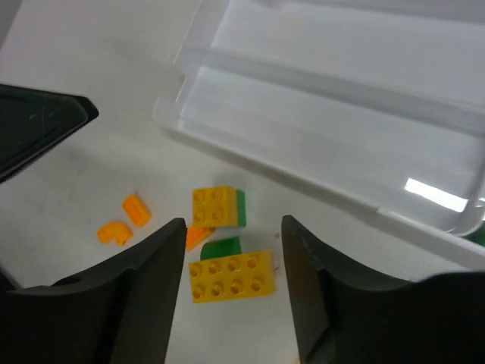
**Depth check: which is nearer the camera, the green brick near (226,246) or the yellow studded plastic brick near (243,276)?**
The yellow studded plastic brick is nearer.

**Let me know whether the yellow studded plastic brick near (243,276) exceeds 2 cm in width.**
yep

